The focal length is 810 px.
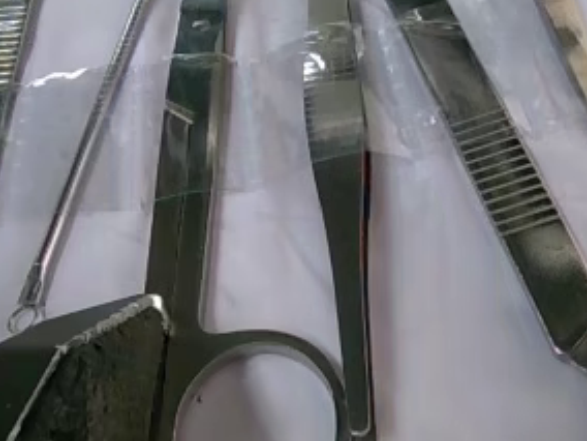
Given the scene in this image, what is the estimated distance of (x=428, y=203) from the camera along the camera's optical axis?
0.389 feet

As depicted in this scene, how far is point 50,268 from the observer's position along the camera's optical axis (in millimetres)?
119

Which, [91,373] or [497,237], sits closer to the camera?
[91,373]

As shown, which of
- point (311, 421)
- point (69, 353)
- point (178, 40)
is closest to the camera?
point (69, 353)

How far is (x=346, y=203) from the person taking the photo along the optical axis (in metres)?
0.120

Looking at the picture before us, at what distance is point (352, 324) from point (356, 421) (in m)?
0.014

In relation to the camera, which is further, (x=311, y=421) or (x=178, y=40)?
(x=178, y=40)

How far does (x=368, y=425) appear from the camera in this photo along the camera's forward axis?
0.096 metres

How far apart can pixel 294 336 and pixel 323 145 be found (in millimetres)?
35

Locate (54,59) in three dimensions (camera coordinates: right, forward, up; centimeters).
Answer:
(-4.2, 15.2, 2.9)

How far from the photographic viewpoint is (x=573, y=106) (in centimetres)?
12.9

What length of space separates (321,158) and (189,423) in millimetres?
47

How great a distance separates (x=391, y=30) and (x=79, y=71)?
5.6 cm

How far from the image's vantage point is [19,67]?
0.153 meters

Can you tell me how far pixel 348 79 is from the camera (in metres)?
0.139

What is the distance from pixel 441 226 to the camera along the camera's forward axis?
4.55 inches

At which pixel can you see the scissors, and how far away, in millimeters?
[195,257], 117 millimeters

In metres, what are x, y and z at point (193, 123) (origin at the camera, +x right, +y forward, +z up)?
(-0.016, 0.137, 0.016)
